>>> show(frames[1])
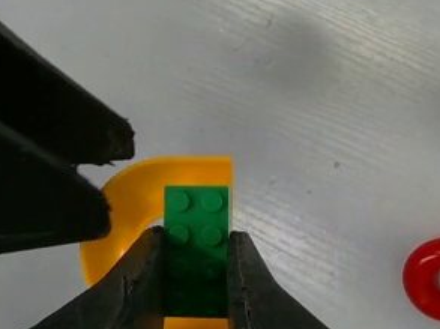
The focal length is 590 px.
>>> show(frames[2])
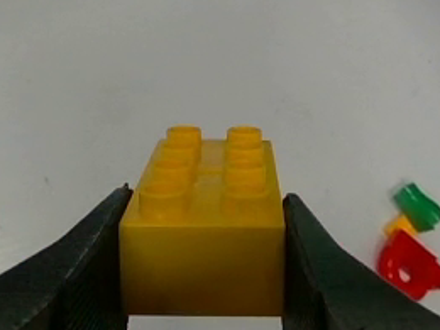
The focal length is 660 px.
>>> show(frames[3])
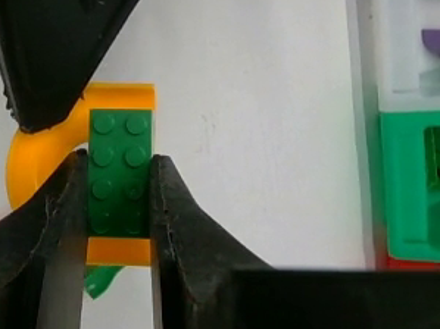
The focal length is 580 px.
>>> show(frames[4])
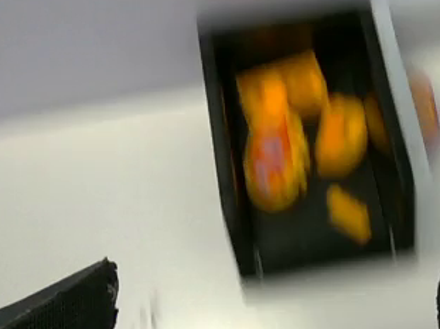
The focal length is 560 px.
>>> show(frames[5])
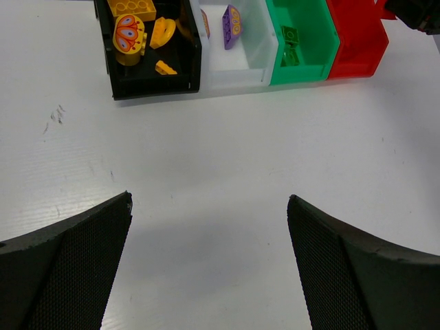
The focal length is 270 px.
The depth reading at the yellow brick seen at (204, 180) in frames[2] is 149 mm.
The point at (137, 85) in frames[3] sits 156 mm from the camera.
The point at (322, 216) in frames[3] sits 478 mm from the camera.
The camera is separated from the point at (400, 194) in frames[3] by 471 mm.
